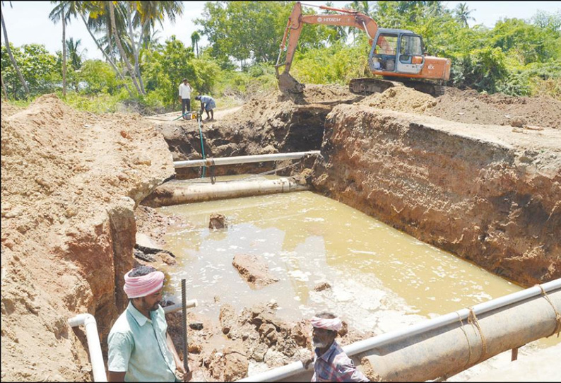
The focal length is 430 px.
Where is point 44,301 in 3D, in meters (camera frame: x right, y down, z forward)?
(-1.79, 0.84, 3.26)

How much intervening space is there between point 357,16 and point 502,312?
13184mm

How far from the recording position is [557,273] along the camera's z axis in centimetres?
697

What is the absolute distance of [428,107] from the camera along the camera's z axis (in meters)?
12.7

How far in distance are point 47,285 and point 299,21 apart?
14.0 meters

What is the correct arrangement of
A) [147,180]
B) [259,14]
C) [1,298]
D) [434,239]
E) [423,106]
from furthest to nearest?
[259,14] > [423,106] > [434,239] > [147,180] > [1,298]

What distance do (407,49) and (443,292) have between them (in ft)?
33.2

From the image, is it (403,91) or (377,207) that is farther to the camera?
(403,91)

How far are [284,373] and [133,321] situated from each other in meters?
1.18

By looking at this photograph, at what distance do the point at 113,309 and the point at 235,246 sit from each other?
4521 mm

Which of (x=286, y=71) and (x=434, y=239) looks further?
(x=286, y=71)

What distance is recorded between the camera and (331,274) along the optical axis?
7.82 meters

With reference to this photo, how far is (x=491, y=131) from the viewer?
9281 millimetres

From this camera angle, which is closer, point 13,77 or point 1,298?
point 1,298

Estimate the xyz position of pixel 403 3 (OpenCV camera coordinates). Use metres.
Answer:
(8.87, -13.49, 30.78)

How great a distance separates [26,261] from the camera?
343cm

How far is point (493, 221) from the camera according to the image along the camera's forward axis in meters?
8.00

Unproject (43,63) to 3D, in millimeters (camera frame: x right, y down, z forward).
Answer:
(-11751, -6322, 21219)

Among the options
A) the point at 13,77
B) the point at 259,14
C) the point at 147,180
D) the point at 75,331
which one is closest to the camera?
the point at 75,331

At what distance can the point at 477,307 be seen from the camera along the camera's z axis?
439cm

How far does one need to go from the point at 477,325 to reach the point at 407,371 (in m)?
1.01

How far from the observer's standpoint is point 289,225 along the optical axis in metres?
10.3

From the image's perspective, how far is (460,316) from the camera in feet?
13.9
